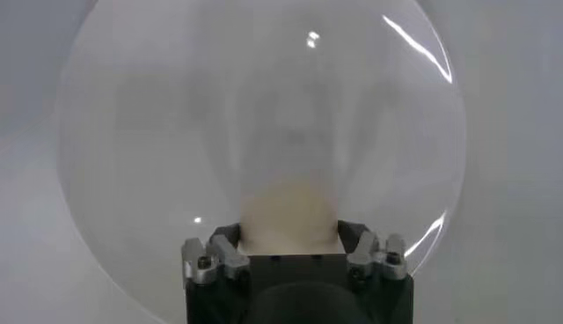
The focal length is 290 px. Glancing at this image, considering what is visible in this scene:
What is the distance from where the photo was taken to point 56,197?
22.9 cm

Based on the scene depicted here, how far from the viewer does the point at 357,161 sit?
256mm

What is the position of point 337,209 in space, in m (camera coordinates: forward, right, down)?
(0.253, 0.047, 0.036)

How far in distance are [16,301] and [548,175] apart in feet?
1.588

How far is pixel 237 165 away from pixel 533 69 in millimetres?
301

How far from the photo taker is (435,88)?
0.818 ft

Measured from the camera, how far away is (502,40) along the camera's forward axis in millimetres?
277

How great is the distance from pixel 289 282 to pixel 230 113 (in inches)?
5.96

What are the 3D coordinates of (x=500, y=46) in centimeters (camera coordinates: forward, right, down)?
(27.7, 21.0, -11.7)

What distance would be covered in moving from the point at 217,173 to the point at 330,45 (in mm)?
146

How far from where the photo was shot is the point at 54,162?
0.749 feet

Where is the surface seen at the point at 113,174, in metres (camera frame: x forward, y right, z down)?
(0.222, -0.131, 0.006)

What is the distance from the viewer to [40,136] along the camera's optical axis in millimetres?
227

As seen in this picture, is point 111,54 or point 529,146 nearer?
point 111,54

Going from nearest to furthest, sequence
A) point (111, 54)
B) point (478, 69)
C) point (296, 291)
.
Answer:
1. point (296, 291)
2. point (111, 54)
3. point (478, 69)

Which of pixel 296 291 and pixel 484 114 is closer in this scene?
pixel 296 291

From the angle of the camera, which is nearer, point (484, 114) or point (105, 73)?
point (105, 73)

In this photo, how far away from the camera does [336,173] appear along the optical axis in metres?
0.253

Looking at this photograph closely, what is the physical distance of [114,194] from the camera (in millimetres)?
222

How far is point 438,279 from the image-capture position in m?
0.268

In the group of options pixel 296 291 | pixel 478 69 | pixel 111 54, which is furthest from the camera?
pixel 478 69

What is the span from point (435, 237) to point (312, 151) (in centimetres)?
13.6

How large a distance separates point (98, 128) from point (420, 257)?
28.9 centimetres
